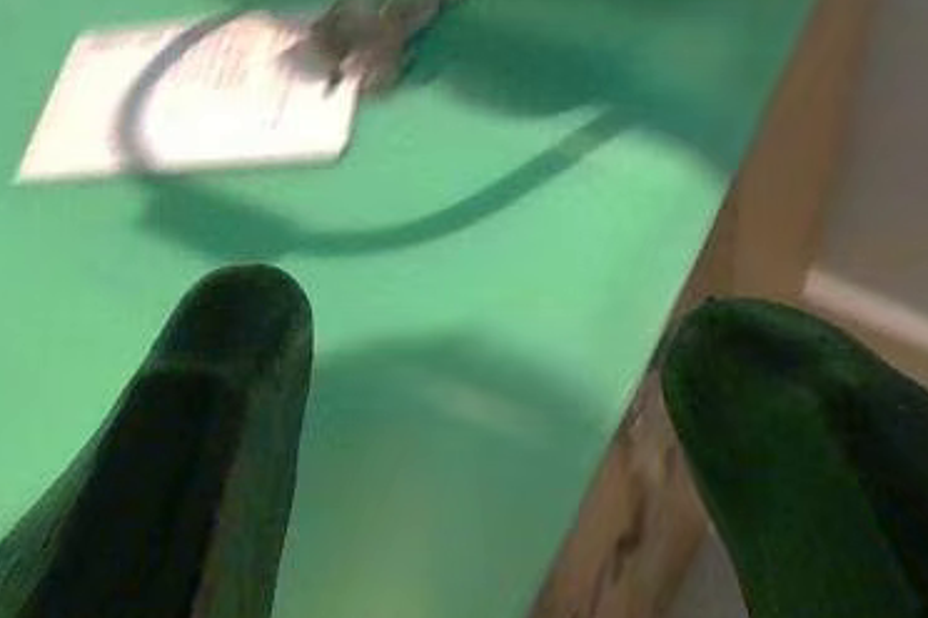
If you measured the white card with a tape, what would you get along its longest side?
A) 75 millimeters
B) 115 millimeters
A
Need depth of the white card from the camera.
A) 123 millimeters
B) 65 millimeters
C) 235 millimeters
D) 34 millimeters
C
